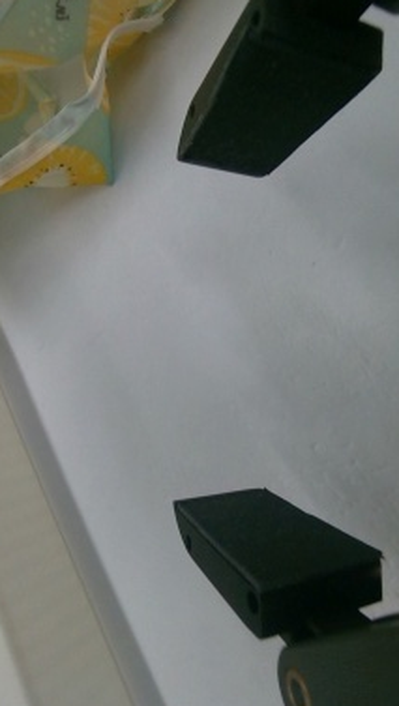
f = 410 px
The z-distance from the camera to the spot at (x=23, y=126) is 0.17m.
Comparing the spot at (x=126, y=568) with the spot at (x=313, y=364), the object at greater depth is the spot at (x=126, y=568).
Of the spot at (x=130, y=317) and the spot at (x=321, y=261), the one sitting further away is the spot at (x=130, y=317).
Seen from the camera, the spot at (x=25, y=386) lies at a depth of 0.19m.
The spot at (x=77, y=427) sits 0.17m from the camera.
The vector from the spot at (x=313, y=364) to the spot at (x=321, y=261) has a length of 0.03m.
